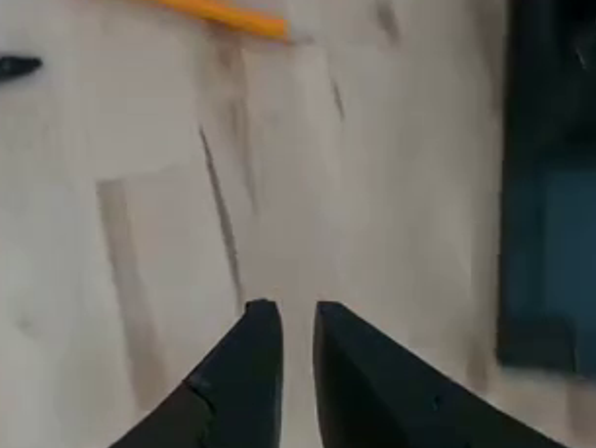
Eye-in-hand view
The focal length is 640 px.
From the lens, the spot at pixel (85, 135) is about 24.1 centimeters away.
The range from the camera to the spot at pixel (151, 77) is 24.8 centimeters.
distance from the spot at pixel (337, 124) to the spot at pixel (270, 159) is roughly 3.0 centimeters
The spot at pixel (85, 135) and the spot at pixel (24, 45) are 4.4 centimeters apart.
The spot at pixel (337, 124) appears at a camera distance of 25.4 centimeters.
Measured from the camera, the spot at pixel (270, 159) is 24.9 centimeters away.
